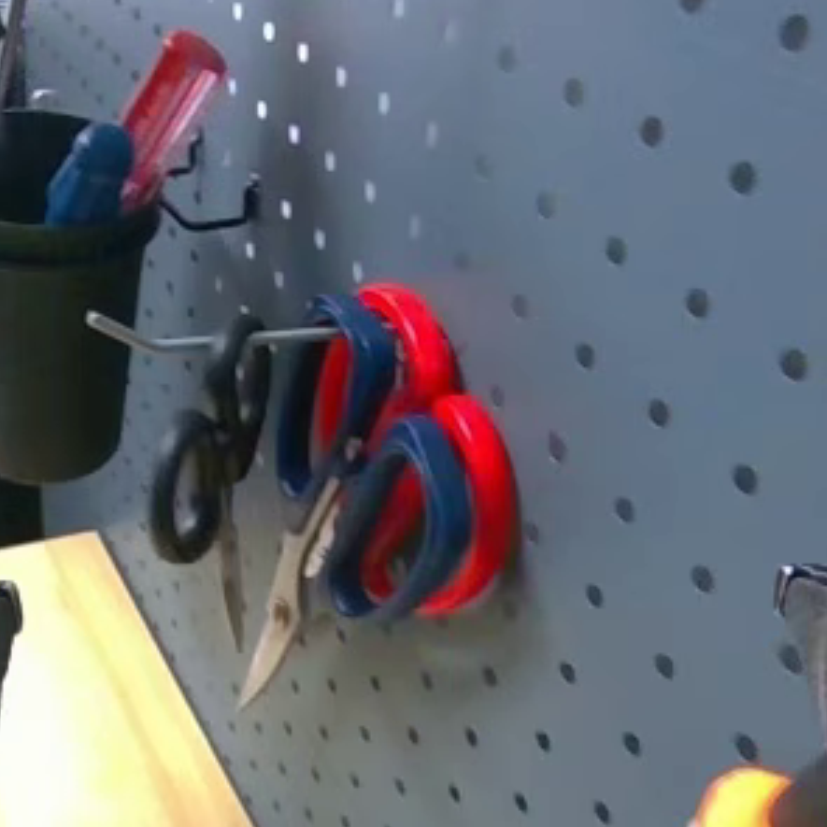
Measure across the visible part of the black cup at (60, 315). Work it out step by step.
True size ≈ 12.8 cm
Endpoints: (10, 113), (98, 469)
Size in pixels = √((98 − 10)² + (469 − 113)²) = 367 px
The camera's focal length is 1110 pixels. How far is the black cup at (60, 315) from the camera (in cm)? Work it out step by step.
Depth = focal length × true size / size in pixels = 1110 × 12.8 / 367 = 38.7 cm
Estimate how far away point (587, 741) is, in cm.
25.7
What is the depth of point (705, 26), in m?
0.187
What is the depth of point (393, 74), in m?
0.275
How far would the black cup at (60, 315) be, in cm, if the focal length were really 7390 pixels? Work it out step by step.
Depth = focal length × true size / size in pixels = 7390 × 12.8 / 367 = 257.7 cm
